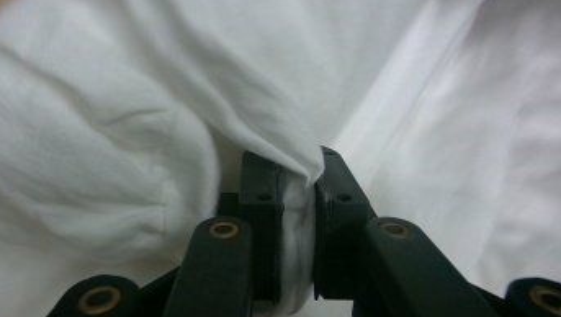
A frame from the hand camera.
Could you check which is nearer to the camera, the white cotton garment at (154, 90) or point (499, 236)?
Going with the white cotton garment at (154, 90).
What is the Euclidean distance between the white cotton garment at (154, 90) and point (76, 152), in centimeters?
Approximately 2.9 centimeters.
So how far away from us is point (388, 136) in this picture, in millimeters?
I'd estimate 139 millimeters.
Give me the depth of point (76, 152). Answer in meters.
Around 0.097 meters.
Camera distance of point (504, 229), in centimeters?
That's 14.3 centimeters.
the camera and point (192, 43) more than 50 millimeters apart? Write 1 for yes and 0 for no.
1
